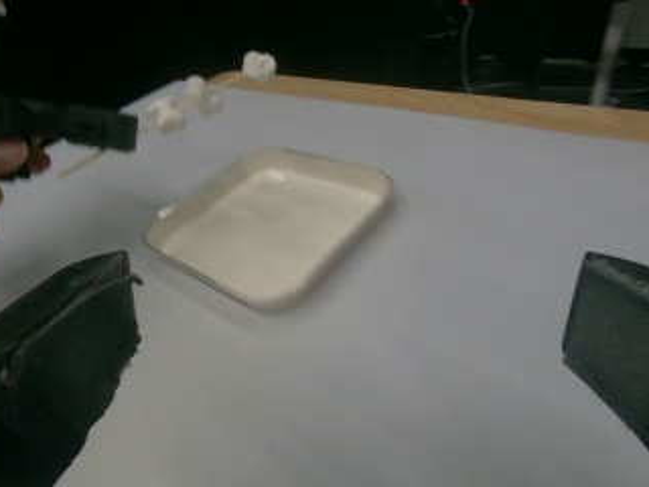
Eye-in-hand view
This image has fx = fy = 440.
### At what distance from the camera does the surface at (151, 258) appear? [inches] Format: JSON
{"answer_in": 12.9}

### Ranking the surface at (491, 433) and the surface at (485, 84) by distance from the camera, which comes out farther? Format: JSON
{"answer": "surface at (485, 84)"}

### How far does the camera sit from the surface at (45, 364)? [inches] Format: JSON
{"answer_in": 2.4}

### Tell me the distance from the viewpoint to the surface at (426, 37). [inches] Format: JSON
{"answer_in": 64.2}

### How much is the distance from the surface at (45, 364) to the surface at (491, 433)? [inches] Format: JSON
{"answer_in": 7.4}

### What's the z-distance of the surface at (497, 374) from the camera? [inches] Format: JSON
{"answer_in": 8.5}

